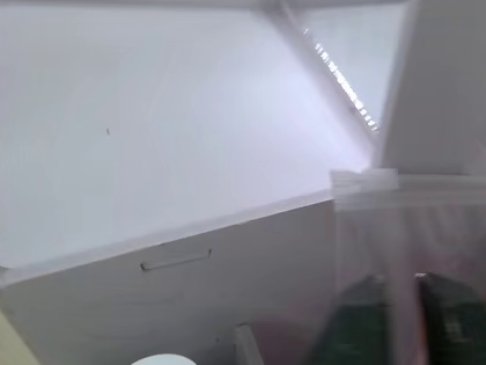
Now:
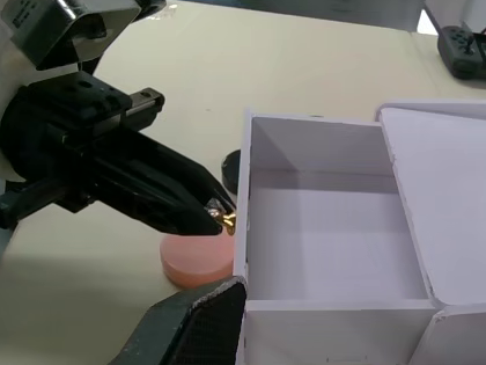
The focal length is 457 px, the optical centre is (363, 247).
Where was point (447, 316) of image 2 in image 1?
[5, 288]
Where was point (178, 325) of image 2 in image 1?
on the gripper
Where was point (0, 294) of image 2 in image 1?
out of view
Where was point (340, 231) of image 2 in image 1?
out of view
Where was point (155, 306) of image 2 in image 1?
on the gripper
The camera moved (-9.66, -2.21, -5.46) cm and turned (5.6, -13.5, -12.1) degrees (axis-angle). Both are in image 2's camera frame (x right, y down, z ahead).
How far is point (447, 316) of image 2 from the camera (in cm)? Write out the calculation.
Match in image 1: (5, 288)
Lens distortion: too large to triangulate
Depth: about 18.5 cm
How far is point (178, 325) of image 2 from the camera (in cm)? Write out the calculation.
Match in image 1: it moves with the camera, so can't triangulate
Depth: about 7.0 cm
